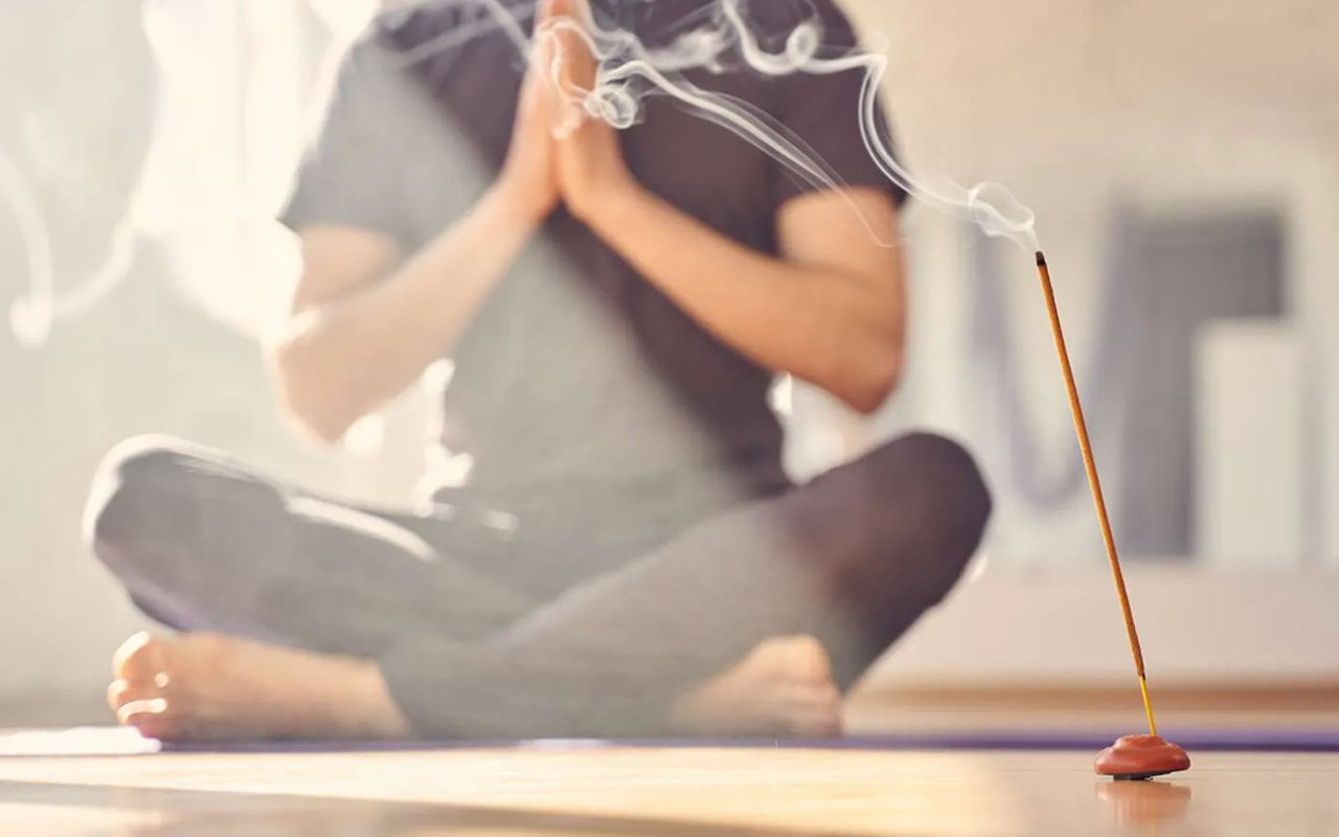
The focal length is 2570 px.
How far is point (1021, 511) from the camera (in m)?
2.500
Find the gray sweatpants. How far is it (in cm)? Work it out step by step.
Pixel: (543, 582)
Edge pixels: (94, 548), (951, 582)
Size in the image = √((951 − 94)² + (582 − 548)²) = 858 px
Physical size ≈ 74.0 cm
Distance = focal length × physical size / size in the image = 2570 × 74.0 / 858 = 221.7 cm
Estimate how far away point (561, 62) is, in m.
2.426
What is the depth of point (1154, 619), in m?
2.512
